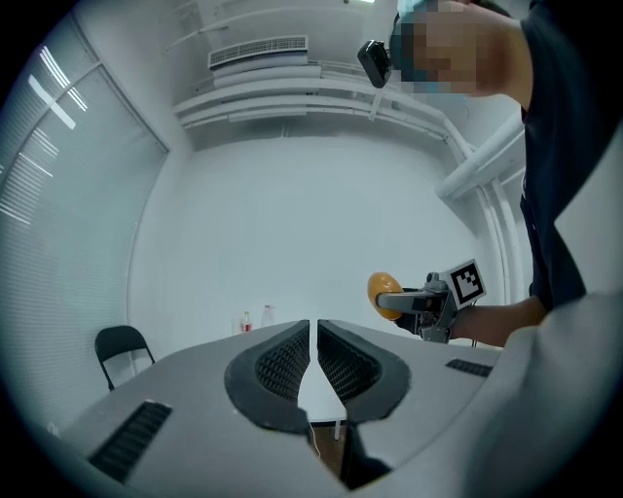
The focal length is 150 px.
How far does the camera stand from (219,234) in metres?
1.102

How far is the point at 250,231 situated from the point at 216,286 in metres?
0.508

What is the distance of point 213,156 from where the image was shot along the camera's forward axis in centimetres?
136.9

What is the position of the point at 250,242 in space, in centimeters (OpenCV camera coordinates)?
(-47.7, -4.6, 108.9)

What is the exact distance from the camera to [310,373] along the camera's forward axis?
807 mm

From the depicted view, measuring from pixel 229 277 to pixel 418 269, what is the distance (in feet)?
4.964

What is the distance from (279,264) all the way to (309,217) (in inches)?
17.13

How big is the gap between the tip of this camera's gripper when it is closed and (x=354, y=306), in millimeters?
989

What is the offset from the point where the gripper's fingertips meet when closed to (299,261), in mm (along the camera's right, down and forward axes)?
(-101, 39, 950)

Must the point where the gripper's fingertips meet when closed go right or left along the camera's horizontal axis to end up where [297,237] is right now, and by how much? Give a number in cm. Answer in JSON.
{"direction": "left", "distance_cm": 12.0}

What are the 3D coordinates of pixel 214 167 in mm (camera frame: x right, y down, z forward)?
(-1065, -886, 1313)

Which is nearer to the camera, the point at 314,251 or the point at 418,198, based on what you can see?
the point at 314,251

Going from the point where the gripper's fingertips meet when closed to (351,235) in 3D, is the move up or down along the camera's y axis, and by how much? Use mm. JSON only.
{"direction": "up", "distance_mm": 153}

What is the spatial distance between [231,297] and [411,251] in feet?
4.859

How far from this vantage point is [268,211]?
116.7cm

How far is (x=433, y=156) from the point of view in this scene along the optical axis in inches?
59.35

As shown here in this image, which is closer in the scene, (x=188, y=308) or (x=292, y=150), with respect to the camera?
(x=188, y=308)

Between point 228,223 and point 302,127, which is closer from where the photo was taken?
point 228,223

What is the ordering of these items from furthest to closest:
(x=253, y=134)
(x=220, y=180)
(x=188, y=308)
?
(x=253, y=134) → (x=220, y=180) → (x=188, y=308)

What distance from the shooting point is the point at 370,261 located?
107.7 centimetres

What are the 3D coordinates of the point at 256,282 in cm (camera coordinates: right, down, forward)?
(-40.1, 24.6, 100.6)

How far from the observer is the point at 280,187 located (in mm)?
1239

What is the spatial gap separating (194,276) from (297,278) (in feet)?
2.801

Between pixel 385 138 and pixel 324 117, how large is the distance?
86.6 cm

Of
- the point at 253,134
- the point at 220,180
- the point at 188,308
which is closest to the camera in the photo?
the point at 188,308

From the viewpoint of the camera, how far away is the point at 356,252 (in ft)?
3.587

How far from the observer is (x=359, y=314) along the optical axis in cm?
96.7
